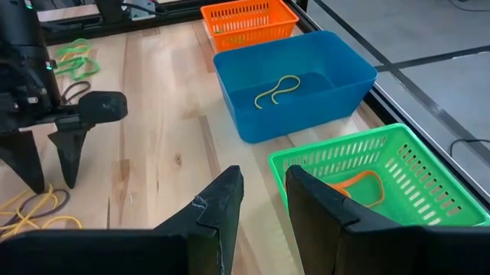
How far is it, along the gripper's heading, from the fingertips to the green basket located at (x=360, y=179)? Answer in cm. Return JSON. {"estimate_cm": 14.7}
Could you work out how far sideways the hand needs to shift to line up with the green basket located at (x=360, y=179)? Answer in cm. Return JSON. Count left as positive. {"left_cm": -11.9}
